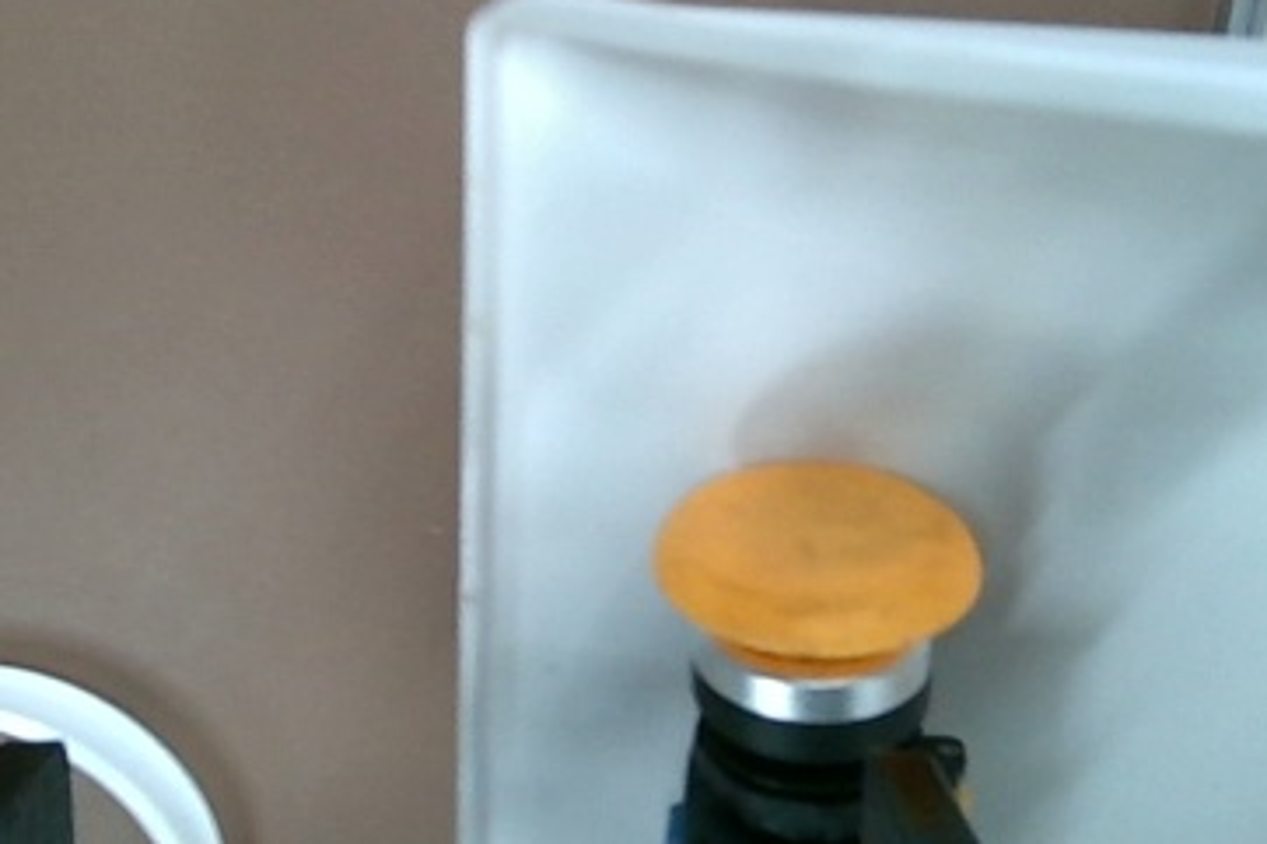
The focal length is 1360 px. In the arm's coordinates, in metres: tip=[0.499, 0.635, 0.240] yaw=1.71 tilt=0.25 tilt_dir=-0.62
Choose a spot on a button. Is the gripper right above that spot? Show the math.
Button: pixel (817, 656)
Spot straight below the gripper: (527, 651)
Gap right in the picture ~ 0.040 m
Gap up in the picture ~ 0.011 m
Picture right, in the arm's axes = (cos(yaw), sin(yaw)) = (cos(1.71), sin(1.71)) = (-0.139, 0.990)
Picture up, in the arm's axes = (-sin(yaw), cos(yaw)) = (-0.990, -0.139)
Move = gap right * picture right + gap up * picture up = 0.040 * (-0.139, 0.990) + 0.011 * (-0.990, -0.139) = (-0.016, 0.038) m
Target = tip + move = (0.499, 0.635) + (-0.016, 0.038) = (0.483, 0.673) m
Length of the move = sqrt((-0.016)**2 + 0.038**2) = 0.041 m
Lined up (within 0.02 m)? 0.041 >= 0.02, so no
